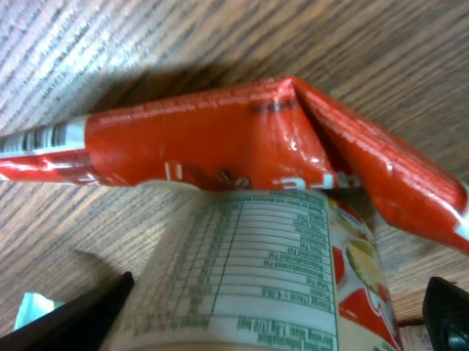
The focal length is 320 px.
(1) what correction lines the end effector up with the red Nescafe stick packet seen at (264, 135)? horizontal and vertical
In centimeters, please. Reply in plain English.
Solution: 0.3 cm to the left and 5.2 cm up, then it's aligned.
